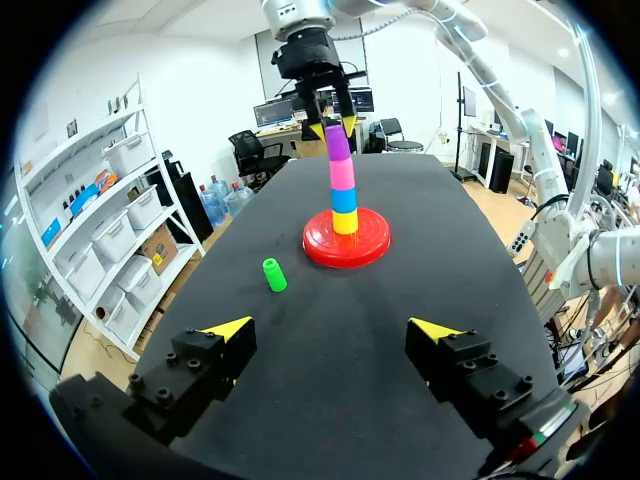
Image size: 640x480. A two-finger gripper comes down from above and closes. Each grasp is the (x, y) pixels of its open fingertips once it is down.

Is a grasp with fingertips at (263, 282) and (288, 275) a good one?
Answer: Yes

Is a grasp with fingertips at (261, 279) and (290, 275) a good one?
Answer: Yes

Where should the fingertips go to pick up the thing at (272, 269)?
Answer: [[262, 283], [288, 272]]

